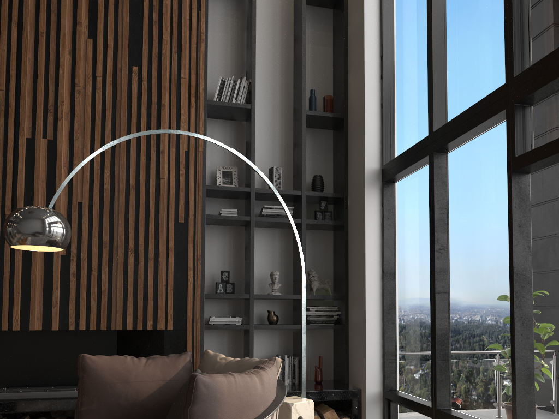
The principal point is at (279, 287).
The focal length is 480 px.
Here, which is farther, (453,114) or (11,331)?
(11,331)

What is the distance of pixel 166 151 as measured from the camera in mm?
4261

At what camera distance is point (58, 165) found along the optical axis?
4.02 metres

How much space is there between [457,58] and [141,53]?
8.81ft

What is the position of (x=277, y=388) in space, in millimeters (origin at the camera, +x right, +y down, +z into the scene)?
(-11, 597, 2825)

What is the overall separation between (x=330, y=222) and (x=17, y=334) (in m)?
3.11

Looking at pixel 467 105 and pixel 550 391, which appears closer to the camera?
pixel 467 105

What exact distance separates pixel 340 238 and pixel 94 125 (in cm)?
252

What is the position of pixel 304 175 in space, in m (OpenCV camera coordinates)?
(0.24, -1.10, 4.71)

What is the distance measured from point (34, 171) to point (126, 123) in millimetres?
880

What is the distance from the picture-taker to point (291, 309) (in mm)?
4962

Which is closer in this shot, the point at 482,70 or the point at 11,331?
the point at 482,70

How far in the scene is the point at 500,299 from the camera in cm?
297

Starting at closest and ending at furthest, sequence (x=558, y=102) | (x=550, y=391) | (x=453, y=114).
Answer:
1. (x=558, y=102)
2. (x=453, y=114)
3. (x=550, y=391)

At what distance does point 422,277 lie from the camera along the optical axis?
12.8ft

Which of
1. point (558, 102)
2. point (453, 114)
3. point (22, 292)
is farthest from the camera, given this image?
point (22, 292)

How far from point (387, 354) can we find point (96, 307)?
2.58m

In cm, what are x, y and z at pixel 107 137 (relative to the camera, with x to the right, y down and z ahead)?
(-149, -130, 414)

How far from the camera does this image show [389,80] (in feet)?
14.6

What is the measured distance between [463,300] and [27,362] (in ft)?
12.3

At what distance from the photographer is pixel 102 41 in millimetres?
4186

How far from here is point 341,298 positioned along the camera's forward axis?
4.74 meters

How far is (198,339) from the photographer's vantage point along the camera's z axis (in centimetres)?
424
